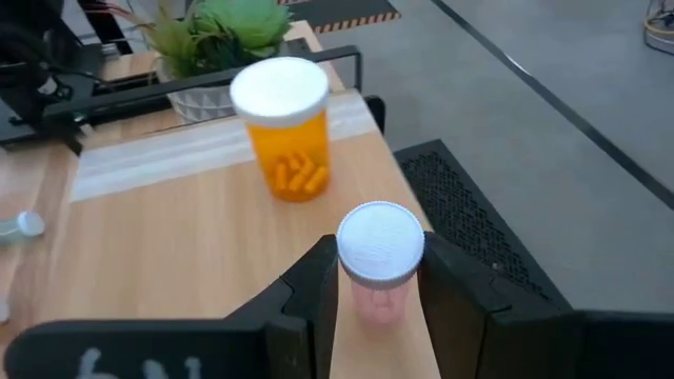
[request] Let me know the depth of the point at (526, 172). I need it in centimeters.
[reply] Its depth is about 139.1 centimeters.
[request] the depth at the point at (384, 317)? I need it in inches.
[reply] Approximately 5.4 inches.
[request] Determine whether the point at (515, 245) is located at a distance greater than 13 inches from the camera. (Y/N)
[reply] Y.
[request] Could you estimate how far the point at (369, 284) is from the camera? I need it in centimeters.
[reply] Approximately 9.5 centimeters.
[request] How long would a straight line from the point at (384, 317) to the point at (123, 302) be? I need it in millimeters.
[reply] Estimated: 120 millimeters.
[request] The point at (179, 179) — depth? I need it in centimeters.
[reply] Roughly 20.1 centimeters from the viewpoint.
